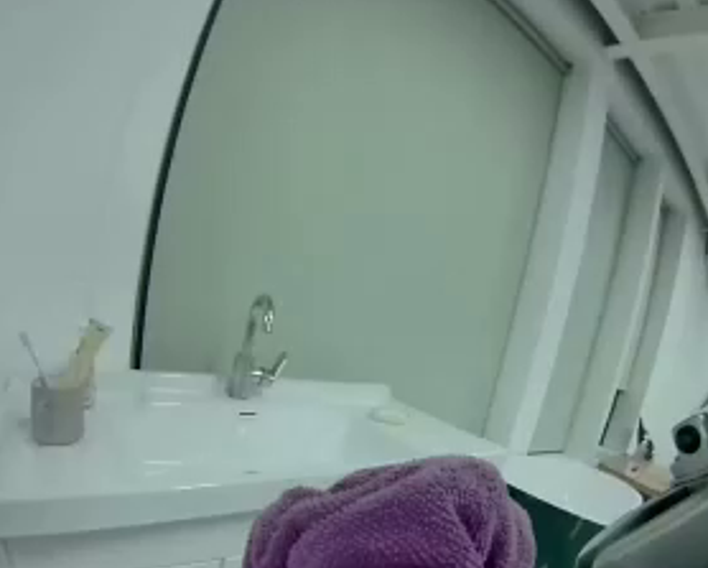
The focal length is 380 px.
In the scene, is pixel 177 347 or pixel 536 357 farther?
pixel 536 357

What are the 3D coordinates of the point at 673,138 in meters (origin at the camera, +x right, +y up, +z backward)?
(2.002, 1.102, -2.131)

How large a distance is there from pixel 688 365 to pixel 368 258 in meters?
3.542

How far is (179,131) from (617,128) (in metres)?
2.331

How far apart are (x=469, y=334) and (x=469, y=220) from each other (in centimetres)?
47.7

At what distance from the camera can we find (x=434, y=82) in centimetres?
144.5

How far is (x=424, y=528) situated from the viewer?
0.222ft

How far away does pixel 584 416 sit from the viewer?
2189 millimetres

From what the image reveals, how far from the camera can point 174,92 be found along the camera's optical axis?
0.860m

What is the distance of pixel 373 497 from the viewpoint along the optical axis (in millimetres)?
76

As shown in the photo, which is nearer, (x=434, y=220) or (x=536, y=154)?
(x=434, y=220)

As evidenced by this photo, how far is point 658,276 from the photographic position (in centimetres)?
261.5

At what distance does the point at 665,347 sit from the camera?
253.5 centimetres

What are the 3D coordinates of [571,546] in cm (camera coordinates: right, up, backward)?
(60.4, -68.0, -77.8)

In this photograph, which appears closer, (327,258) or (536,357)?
(327,258)

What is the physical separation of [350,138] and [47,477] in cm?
119.3

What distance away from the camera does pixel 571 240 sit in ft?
5.635

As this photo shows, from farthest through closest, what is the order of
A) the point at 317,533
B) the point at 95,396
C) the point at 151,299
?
the point at 151,299 → the point at 95,396 → the point at 317,533

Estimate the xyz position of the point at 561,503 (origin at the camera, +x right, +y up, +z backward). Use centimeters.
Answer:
(56.6, -55.8, -82.4)

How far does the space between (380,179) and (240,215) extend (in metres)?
0.488

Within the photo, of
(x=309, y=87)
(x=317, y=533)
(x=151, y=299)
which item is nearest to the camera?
(x=317, y=533)

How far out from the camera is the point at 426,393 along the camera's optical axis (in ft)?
4.916

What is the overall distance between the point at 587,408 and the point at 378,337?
5.843ft
